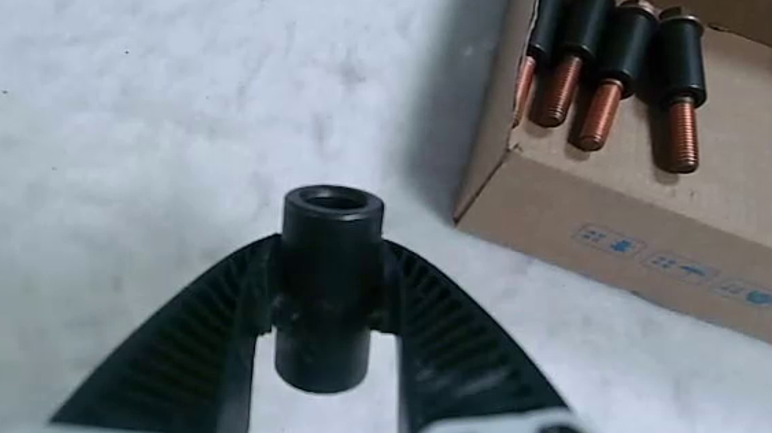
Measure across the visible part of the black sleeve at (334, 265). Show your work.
Real span ≈ 4.4 cm
Endpoints: (334, 185), (334, 392)
Span in the image = 392 - 185 = 207 px
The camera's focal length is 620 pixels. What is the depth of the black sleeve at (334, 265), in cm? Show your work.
Distance from the camera = focal length * real span / span in the image = 620 * 4.4 / 207 = 13.2 cm
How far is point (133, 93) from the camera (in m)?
0.22
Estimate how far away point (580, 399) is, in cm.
18.9
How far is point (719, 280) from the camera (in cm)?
18.7
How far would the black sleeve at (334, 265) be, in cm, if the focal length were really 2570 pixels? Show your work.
Distance from the camera = focal length * real span / span in the image = 2570 * 4.4 / 207 = 54.6 cm
